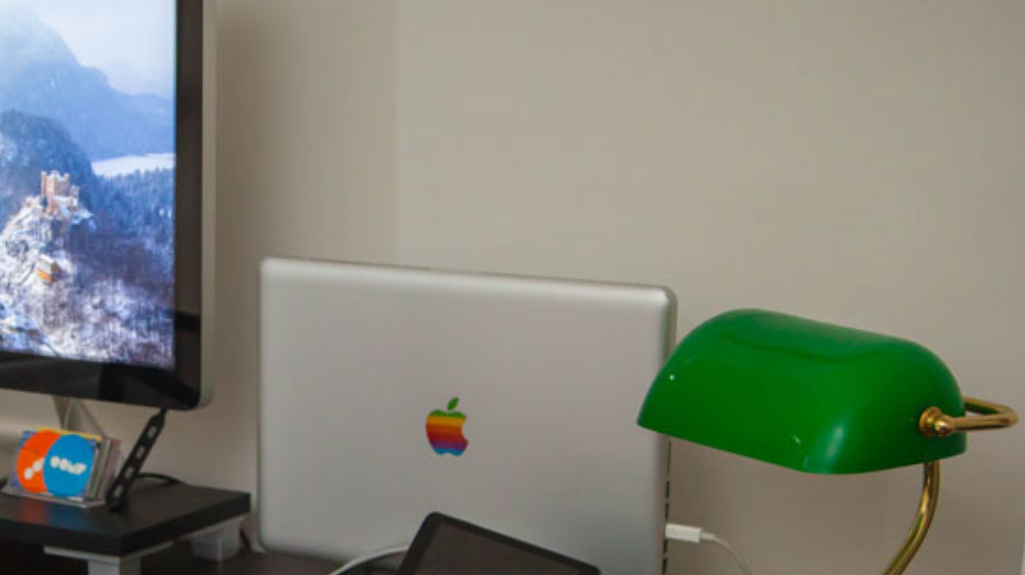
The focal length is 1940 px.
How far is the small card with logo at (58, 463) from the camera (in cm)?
188.3
